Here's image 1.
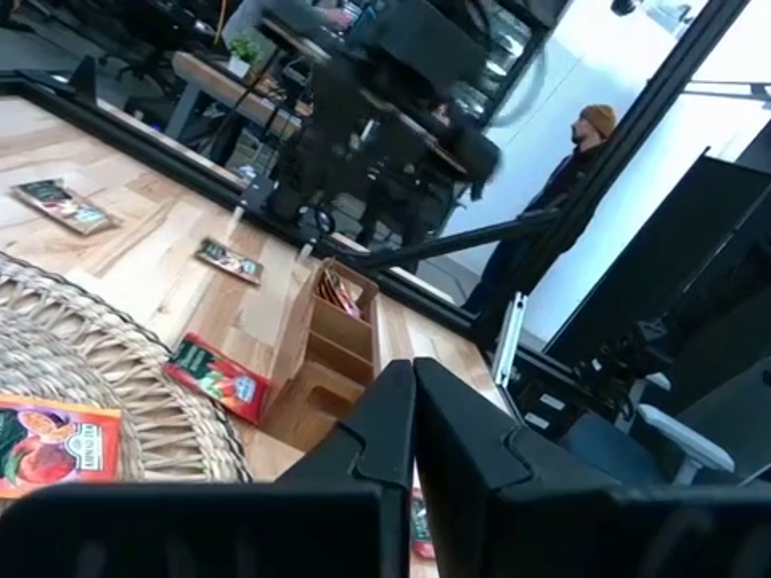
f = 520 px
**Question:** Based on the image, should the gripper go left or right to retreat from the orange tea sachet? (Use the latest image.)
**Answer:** Right

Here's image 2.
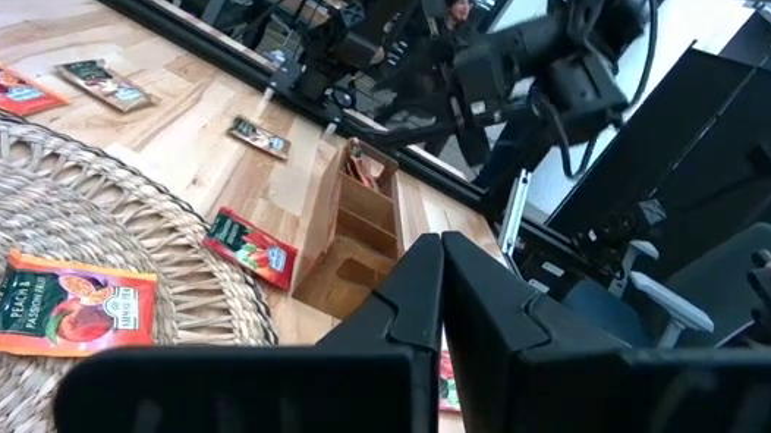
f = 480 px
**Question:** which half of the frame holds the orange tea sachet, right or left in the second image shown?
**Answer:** Left

